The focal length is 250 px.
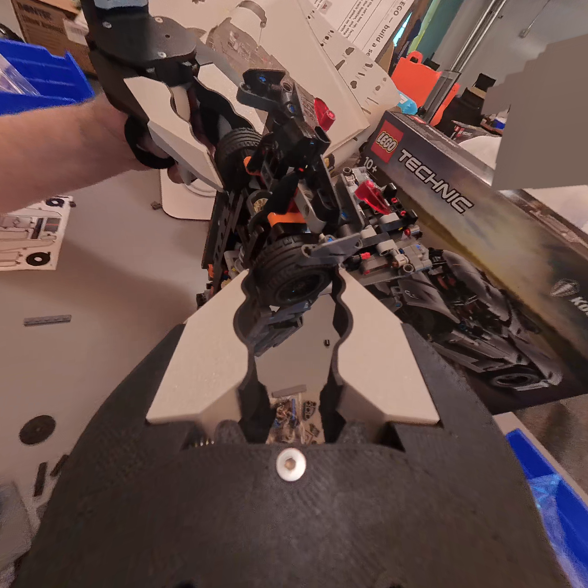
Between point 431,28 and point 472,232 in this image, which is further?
point 431,28

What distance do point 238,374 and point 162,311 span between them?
314mm

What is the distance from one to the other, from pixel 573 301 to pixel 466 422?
0.273 meters

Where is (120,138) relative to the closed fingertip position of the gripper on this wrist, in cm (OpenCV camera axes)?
(-16.0, -12.9, 7.5)

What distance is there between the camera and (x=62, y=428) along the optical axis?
238mm

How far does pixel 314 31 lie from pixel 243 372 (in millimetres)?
497

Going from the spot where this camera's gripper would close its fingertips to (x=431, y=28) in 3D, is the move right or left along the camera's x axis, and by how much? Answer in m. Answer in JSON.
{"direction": "right", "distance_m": 2.664}

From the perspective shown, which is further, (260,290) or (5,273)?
(5,273)

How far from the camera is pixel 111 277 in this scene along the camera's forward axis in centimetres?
34.6

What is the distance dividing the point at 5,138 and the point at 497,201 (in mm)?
498

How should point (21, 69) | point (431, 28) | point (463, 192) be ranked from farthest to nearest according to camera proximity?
point (431, 28) > point (21, 69) > point (463, 192)

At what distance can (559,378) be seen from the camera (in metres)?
0.248

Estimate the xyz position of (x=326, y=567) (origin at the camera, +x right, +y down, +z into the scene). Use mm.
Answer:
(5, 42, 38)

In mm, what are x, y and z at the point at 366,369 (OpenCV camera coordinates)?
(22, 23, 74)

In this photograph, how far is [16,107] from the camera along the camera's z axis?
36.2cm

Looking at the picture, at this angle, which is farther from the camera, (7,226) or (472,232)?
(7,226)

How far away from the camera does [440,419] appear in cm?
6.2

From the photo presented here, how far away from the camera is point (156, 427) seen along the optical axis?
0.059m

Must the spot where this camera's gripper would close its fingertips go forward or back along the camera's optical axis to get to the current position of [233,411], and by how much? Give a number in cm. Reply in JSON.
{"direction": "back", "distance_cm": 8.3}

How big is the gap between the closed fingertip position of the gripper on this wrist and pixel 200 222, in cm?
38.2

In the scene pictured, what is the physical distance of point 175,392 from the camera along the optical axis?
67mm

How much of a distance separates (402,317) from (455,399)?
342 millimetres

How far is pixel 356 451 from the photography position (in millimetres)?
52

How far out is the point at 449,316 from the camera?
1.065ft

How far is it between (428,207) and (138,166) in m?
0.347

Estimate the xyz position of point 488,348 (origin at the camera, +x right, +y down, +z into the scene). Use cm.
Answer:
(23.2, 6.5, 29.5)

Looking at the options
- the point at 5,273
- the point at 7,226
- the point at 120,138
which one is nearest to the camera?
the point at 120,138
